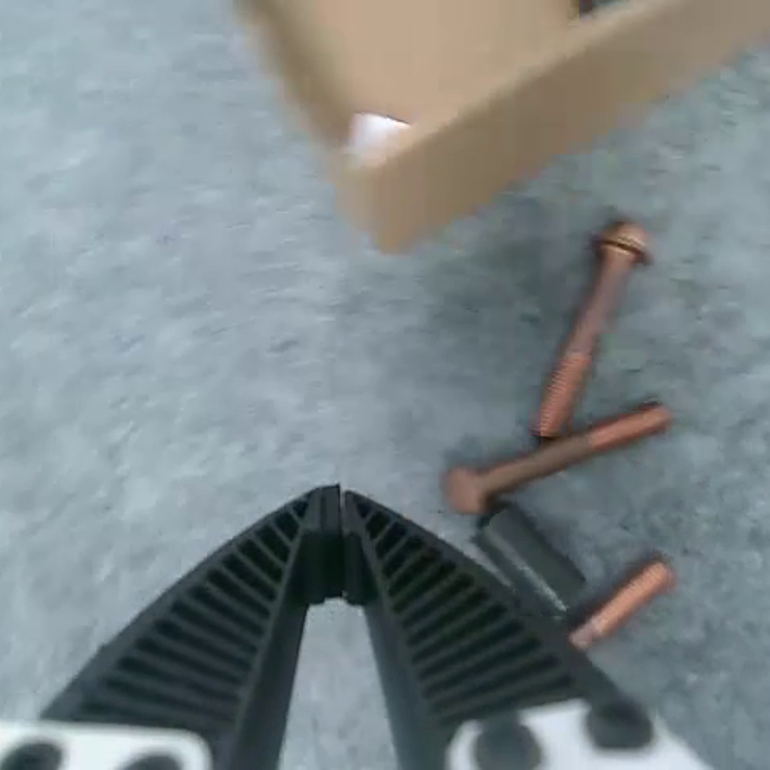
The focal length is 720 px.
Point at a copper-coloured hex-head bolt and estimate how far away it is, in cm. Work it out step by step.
Location: (623, 249)
Endpoints: (536, 420), (636, 226)
Span in the image = sqrt((636 - 536)^2 + (420 - 226)^2) = 218 px
Physical span ≈ 7.0 cm
Distance = focal length * physical span / span in the image = 720 * 7.0 / 218 = 23.1 cm
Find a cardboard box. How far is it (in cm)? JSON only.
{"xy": [502, 84], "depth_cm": 19.6}
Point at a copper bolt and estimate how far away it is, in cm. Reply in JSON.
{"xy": [655, 578], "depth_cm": 22.2}
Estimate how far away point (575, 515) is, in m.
0.23
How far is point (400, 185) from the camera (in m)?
0.21
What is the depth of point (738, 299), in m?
0.24
